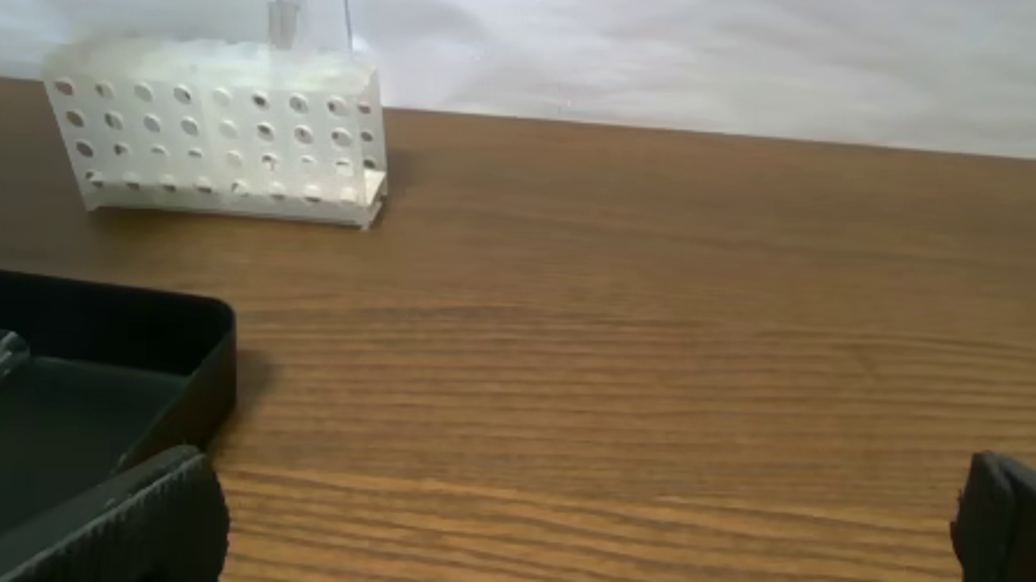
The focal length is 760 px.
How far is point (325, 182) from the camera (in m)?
0.459
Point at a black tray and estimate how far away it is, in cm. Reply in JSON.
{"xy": [119, 393], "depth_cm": 33.6}
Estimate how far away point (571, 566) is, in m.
0.281
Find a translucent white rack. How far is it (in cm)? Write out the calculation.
Pixel: (228, 128)
Edge pixels: (58, 120), (384, 139)
Size in the image = √((384 - 58)² + (139 - 120)²) = 327 px
True size ≈ 18.9 cm
Depth = focal length · true size / size in the image = 760 · 18.9 / 327 = 43.9 cm
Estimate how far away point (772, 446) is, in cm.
34.1
